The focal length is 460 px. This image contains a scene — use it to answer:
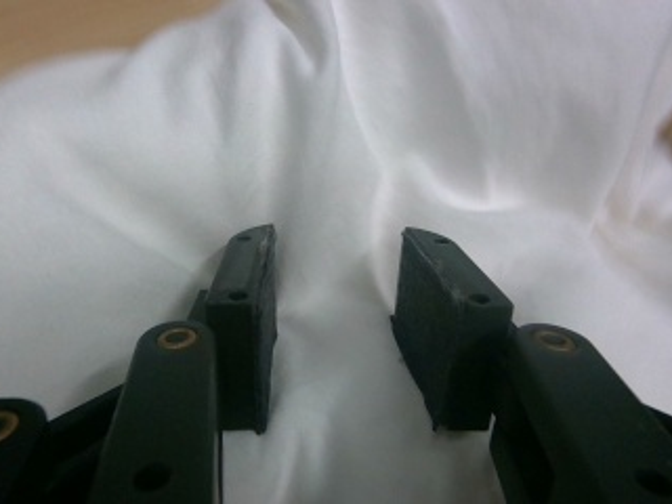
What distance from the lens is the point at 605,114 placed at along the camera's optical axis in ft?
0.564

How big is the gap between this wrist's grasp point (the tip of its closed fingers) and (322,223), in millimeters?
17

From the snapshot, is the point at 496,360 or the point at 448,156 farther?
the point at 448,156

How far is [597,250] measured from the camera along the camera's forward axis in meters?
0.154

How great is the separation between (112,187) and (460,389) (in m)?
0.119

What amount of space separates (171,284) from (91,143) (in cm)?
6.3

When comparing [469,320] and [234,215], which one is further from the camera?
[234,215]

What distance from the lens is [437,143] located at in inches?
6.20

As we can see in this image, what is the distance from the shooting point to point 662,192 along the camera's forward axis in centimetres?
17.8

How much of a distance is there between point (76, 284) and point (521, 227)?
0.137 meters

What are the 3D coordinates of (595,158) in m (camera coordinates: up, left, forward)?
(0.033, -0.092, 0.171)

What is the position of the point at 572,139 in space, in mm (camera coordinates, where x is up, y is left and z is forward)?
(40, -84, 170)

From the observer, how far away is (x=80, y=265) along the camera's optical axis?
12.7cm

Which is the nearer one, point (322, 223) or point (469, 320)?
point (469, 320)

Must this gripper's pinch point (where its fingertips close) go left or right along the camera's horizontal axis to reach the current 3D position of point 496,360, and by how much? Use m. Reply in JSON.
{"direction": "right", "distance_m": 0.027}

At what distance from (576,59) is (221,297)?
0.160 m

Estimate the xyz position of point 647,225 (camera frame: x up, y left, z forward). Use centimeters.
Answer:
(0.9, -11.0, 17.1)

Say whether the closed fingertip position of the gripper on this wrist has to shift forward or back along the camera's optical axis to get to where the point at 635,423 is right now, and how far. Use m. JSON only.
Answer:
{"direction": "back", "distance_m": 0.054}

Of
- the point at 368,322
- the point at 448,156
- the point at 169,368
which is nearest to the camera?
the point at 169,368

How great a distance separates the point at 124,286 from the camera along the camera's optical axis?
0.122m

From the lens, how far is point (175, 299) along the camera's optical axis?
12.0 cm

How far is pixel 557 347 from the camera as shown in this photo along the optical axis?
0.243 feet

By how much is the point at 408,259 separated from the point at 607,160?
114 millimetres

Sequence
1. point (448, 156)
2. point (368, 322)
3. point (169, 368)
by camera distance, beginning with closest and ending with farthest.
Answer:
point (169, 368) → point (368, 322) → point (448, 156)

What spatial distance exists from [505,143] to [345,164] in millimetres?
65

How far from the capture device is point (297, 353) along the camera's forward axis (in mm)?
108

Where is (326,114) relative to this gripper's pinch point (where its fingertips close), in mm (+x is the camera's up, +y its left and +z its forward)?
(43, 3, 25)
